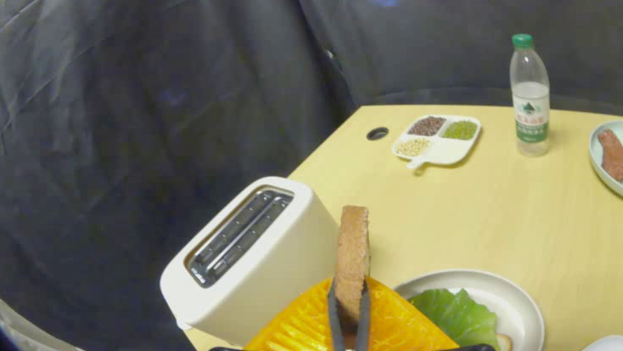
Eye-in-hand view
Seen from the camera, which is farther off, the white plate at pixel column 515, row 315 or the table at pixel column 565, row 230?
It's the table.
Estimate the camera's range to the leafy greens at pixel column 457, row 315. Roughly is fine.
Maybe 22 centimeters.
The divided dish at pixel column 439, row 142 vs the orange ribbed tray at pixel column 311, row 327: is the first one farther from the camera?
yes
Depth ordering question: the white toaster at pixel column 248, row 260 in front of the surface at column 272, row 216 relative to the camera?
yes
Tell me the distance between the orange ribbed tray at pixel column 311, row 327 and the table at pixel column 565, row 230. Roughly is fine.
Roughly 36 centimeters.
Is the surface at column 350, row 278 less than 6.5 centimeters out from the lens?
no
